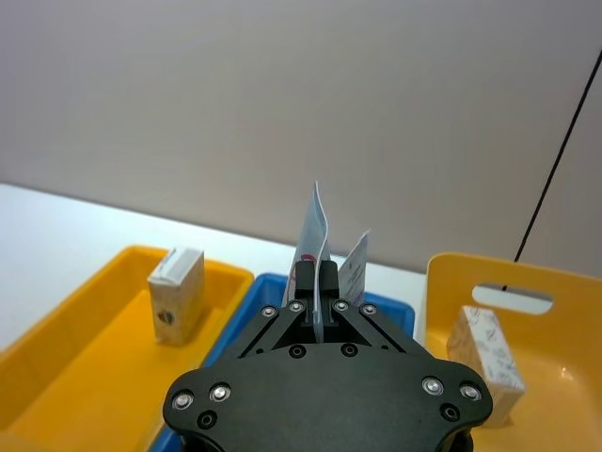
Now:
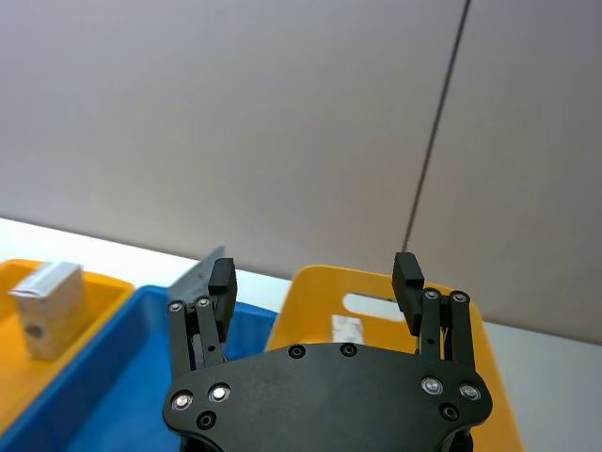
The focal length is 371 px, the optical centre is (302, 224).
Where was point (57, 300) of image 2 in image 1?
[186, 288]
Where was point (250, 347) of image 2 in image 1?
hidden
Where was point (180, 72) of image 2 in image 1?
[292, 45]
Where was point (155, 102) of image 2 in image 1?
[262, 79]
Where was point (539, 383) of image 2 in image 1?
out of view
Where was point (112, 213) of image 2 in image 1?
[209, 196]
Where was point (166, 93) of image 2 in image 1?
[274, 69]
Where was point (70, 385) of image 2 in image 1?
hidden
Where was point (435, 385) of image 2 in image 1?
on the gripper
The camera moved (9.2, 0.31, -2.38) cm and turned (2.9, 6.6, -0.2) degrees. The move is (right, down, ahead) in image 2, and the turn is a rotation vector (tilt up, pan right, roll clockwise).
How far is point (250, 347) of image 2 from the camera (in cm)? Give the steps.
Match in image 1: hidden, so can't triangulate
Depth: about 44.3 cm
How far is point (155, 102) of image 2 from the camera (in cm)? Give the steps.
Match in image 1: (262, 79)
Lens distortion: small
With the camera's turn undone = (262, 79) rotated by (-2.9, -6.6, 0.2) degrees = (220, 98)
Disparity in x = 220 - 155 = 65 px
Pixels from centre = 220 - 302 = -82 px
Depth = (focal length * move right - pixels from centre * move ahead) / disparity = (371 * 9.2 - (-82) * (-2.38)) / 65 = (3413.2 - 195.16) / 65 = 3218.04 / 65 = 49.5 cm
